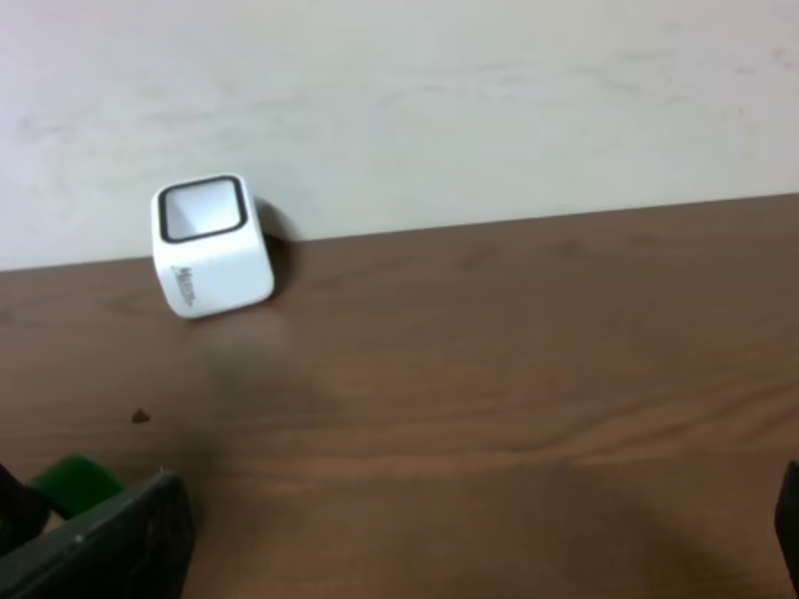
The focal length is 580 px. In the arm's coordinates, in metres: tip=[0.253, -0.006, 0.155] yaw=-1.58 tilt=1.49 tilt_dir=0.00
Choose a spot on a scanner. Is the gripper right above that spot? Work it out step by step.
Scanner: pixel (209, 245)
Where the gripper would land: below the image
Gap right in the image ≈ -0.230 m
Gap up in the image ≈ 0.365 m
Image right, in the arm's axes = (cos(yaw), sin(yaw)) = (cos(-1.58), sin(-1.58)) = (-0.009, -1.000)
Image up, in the arm's axes = (-sin(yaw), cos(yaw)) = (1.000, -0.009)
Move = gap right × image right + gap up × image up = -0.230 × (-0.009, -1.000) + 0.365 × (1.000, -0.009) = (0.367, 0.227) m
Target = tip + move = (0.253, -0.006) + (0.367, 0.227) = (0.620, 0.221) m
Distance to move = √(0.367² + 0.227²) = 0.432 m
Lined up (within 0.02 m)? 0.432 ≥ 0.02, so no
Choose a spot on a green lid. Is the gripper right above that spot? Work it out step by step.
Green lid: pixel (75, 478)
Where the gripper would land: below the image
Gap right in the image ≈ -0.189 m
Gap up in the image ≈ 0.116 m
Image right, in the arm's axes = (cos(yaw), sin(yaw)) = (cos(-1.58), sin(-1.58)) = (-0.009, -1.000)
Image up, in the arm's axes = (-sin(yaw), cos(yaw)) = (1.000, -0.009)
Move = gap right × image right + gap up × image up = -0.189 × (-0.009, -1.000) + 0.116 × (1.000, -0.009) = (0.118, 0.188) m
Target = tip + move = (0.253, -0.006) + (0.118, 0.188) = (0.371, 0.182) m
Distance to move = √(0.118² + 0.188²) = 0.222 m
Lined up (within 0.02 m)? 0.222 ≥ 0.02, so no
